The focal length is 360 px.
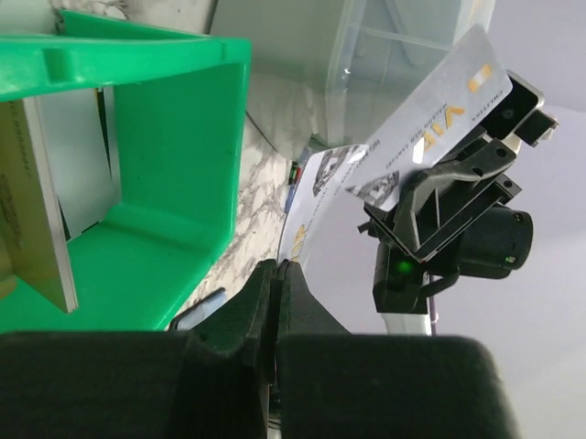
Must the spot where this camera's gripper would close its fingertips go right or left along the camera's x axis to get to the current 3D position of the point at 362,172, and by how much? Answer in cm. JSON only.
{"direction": "right", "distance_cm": 3.9}

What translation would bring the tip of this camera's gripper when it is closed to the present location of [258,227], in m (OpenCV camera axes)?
(-0.062, -0.013, 0.514)

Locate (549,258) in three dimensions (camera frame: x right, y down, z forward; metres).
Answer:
(0.650, 0.089, 0.910)

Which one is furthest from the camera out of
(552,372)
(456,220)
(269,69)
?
(552,372)

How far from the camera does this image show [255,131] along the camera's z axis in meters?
0.49

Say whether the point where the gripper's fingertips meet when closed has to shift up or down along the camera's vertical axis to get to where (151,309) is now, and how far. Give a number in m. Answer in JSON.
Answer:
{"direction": "down", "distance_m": 0.020}

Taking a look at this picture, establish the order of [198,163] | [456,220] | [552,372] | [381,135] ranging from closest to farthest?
1. [381,135]
2. [198,163]
3. [456,220]
4. [552,372]

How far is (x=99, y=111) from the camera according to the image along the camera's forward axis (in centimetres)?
19.3

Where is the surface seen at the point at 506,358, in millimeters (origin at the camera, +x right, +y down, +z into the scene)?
(566, 361, 954)

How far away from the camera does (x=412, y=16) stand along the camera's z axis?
258 millimetres

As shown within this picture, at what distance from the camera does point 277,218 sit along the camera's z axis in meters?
0.83

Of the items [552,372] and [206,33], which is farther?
[552,372]

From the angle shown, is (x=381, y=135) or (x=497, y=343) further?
(x=497, y=343)

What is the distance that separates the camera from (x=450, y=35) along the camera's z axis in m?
0.26

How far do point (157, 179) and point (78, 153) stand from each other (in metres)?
0.04

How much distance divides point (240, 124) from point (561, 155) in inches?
38.11

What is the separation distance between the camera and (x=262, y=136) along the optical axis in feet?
1.76

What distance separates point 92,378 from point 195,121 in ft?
0.59

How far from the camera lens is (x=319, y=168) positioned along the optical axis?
13.7 cm

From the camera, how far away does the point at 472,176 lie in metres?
0.23

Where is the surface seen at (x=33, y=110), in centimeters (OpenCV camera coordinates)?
(-7.7, -3.3, 10.4)

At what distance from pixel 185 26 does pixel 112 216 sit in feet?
0.49

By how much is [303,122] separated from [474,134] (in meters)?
0.17

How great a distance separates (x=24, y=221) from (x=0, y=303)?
47mm

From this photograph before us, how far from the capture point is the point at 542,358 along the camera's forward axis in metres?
0.94

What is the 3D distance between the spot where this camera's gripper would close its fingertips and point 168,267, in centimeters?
7.1

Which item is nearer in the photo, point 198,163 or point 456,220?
point 198,163
